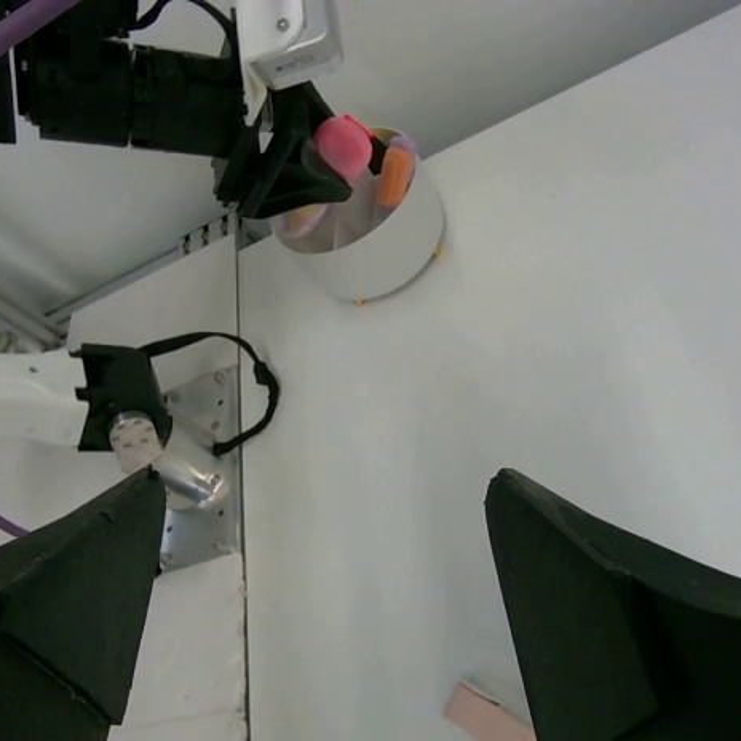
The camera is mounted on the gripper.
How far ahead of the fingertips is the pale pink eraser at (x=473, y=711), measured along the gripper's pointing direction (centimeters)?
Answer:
2.1
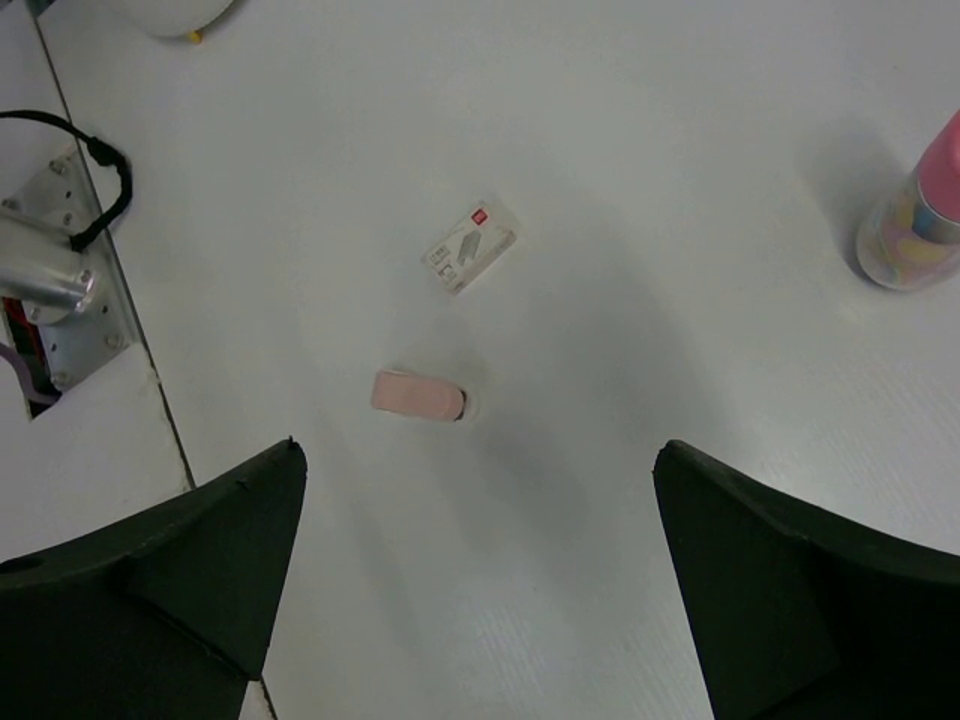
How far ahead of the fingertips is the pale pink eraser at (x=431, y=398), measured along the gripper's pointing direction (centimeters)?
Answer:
13.0
